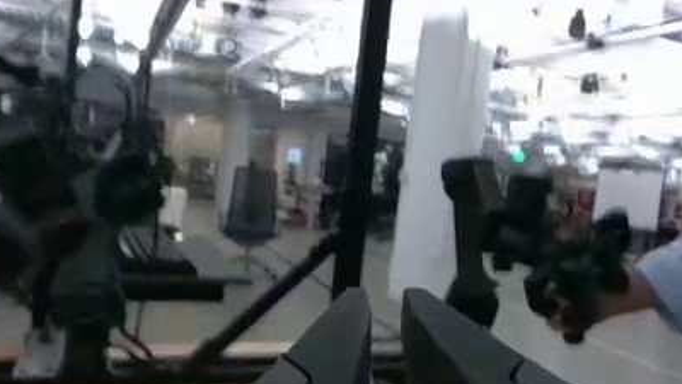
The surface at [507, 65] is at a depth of 532 centimeters.
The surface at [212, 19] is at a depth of 522 centimeters.
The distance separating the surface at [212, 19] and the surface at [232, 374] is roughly 491 centimeters.
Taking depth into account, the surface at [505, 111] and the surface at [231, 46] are 268 centimeters apart.
